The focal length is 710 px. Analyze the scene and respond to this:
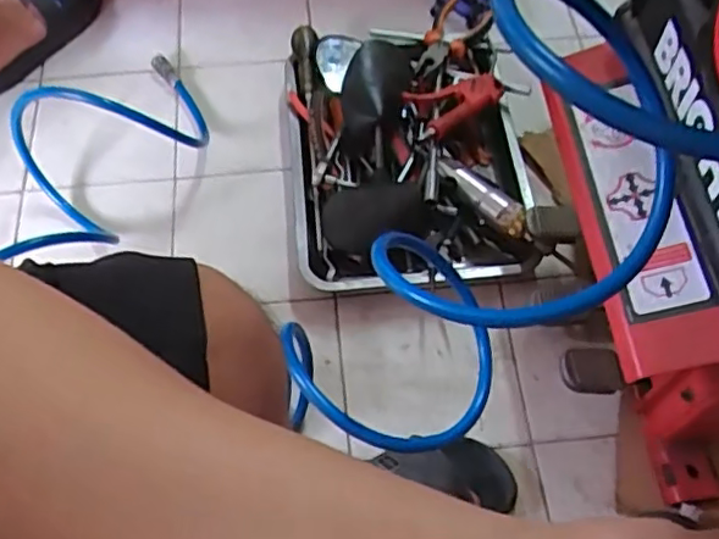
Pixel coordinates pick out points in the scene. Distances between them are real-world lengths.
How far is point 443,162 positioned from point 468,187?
42 millimetres

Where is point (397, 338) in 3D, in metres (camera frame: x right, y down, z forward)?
(0.045, 0.081, 0.844)

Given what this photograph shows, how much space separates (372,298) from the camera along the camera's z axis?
34.10 inches

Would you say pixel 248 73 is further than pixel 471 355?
Yes

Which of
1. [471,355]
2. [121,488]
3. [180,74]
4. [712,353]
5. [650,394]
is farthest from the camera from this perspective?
[180,74]

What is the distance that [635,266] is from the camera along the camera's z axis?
452 millimetres

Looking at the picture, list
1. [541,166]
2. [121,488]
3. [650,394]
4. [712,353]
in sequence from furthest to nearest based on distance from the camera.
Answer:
1. [541,166]
2. [650,394]
3. [712,353]
4. [121,488]

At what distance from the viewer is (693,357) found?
0.55 meters

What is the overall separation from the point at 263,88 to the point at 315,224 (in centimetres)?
24.1

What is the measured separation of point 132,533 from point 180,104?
0.91 meters

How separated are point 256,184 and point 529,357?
42.1cm

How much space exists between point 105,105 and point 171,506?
2.364ft

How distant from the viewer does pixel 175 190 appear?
3.208ft

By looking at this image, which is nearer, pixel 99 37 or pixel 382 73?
pixel 382 73

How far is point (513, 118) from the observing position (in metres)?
0.98

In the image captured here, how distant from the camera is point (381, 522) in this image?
18.5 cm

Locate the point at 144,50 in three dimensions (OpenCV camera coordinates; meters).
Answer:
(-0.326, -0.333, 1.085)

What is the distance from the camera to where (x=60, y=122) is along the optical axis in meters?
0.99

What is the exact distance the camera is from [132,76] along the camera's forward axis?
1065mm

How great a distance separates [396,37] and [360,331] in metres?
0.42

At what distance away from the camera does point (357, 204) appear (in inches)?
33.83

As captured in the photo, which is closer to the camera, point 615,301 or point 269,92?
point 615,301

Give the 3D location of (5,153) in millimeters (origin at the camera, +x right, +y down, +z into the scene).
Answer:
(-512, -169, 1033)
